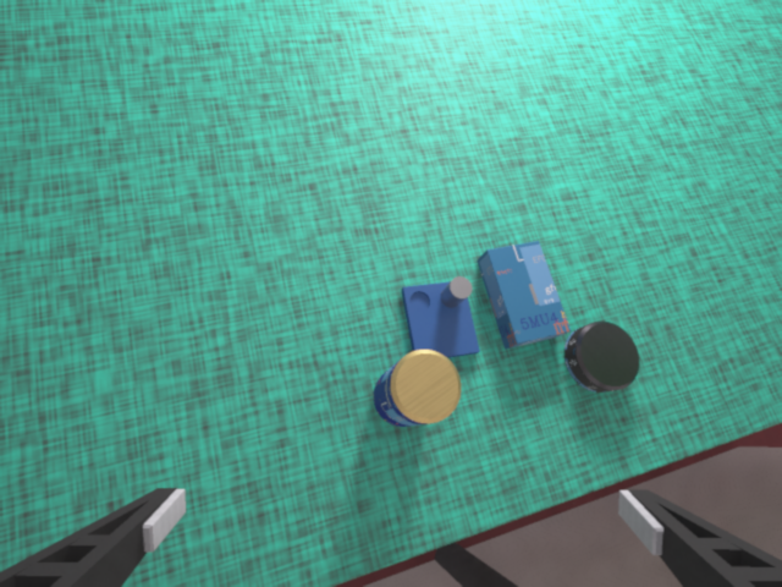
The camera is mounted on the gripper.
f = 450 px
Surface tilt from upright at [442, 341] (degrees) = 90
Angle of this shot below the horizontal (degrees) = 70
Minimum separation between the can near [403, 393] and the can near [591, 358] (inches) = 7
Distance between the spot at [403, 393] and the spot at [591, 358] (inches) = 11
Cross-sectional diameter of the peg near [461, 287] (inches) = 1
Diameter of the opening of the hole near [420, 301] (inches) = 1
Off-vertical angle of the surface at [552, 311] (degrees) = 90
